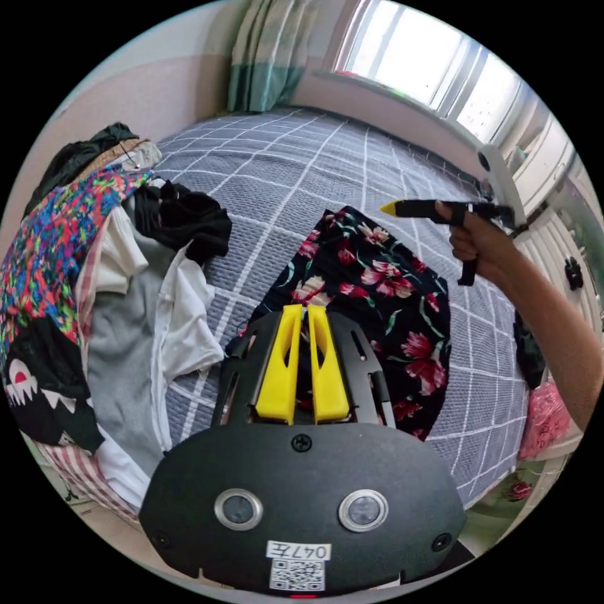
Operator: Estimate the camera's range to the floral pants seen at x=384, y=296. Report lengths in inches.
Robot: Roughly 10.2 inches from the viewpoint.
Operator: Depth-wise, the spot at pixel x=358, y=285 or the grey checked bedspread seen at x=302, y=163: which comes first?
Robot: The closer one is the spot at pixel x=358, y=285.
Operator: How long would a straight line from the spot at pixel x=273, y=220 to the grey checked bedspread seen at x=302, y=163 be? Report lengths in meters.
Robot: Looks like 0.303 meters.
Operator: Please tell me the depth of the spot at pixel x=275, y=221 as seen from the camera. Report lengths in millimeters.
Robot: 326 millimeters.
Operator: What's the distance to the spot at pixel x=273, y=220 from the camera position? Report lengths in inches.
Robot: 12.8 inches.
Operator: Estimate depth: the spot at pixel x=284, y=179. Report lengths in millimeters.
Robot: Maybe 393 millimeters.
